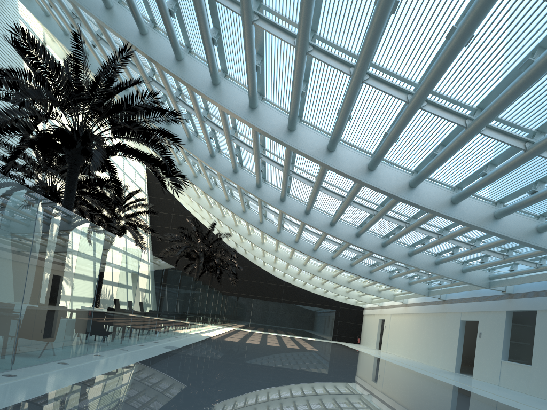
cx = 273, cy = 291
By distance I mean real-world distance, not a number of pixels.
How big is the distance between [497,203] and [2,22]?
2012cm

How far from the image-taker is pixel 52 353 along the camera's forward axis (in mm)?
8123

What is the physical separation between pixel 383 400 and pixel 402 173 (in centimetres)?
478

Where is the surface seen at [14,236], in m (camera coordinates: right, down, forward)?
(-3.60, -0.76, 6.47)

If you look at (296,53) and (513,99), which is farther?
(296,53)

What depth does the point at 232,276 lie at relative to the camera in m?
37.2

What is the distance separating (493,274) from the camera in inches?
618

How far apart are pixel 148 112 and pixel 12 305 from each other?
5.78 metres

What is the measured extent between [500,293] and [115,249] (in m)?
13.4

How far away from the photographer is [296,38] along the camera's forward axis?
7050mm

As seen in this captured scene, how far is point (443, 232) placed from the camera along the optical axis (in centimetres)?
1305

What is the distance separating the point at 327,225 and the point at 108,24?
877cm

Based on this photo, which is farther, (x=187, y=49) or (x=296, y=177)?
(x=296, y=177)

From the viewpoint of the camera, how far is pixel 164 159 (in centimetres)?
1011

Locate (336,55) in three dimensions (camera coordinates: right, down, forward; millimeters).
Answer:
(951, -3546, 6998)

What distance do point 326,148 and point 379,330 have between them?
26373mm

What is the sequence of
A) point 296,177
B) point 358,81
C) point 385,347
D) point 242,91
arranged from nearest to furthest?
1. point 358,81
2. point 242,91
3. point 296,177
4. point 385,347

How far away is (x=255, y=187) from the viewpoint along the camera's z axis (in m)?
16.1

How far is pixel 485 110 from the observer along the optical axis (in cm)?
643

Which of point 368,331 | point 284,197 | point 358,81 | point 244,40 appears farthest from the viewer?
point 368,331

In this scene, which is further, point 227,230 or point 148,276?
point 227,230

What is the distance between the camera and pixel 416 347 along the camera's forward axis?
83.4 feet

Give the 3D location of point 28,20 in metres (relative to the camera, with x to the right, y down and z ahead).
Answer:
(-11.06, -12.24, 20.98)
